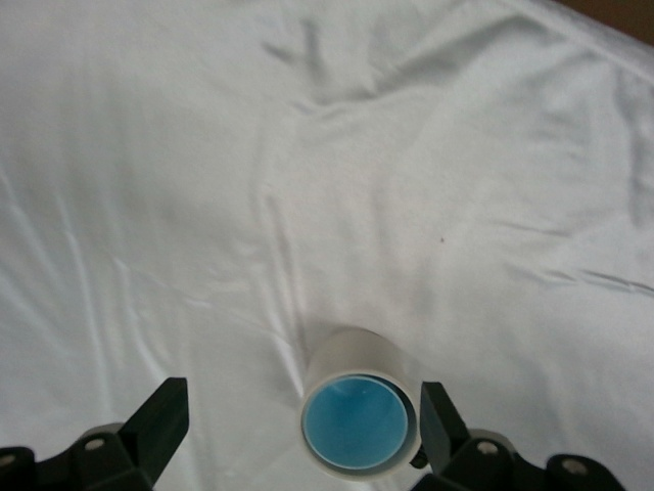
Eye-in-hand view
Query: In three-dimensional space, how far apart are the surface at [88, 356] and the cloth at pixel [307, 153] (cm)?
Result: Around 28.6 centimetres.
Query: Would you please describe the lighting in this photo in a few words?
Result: Rather dim, with soft shadows.
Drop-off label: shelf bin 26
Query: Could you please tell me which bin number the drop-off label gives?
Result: Bin 26.
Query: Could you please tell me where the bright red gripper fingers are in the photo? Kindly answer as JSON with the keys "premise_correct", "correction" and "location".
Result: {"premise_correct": false, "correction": "The gripper fingers are black, not bright red.", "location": "bottom left and bottom right of the photo"}
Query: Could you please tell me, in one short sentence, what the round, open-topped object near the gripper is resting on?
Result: It is resting on a wrinkled, pale cloth.
Query: Measured from the camera, is the surface at [155, 437] farther than the cloth at pixel [307, 153]? Reply YES or NO.
Result: NO.
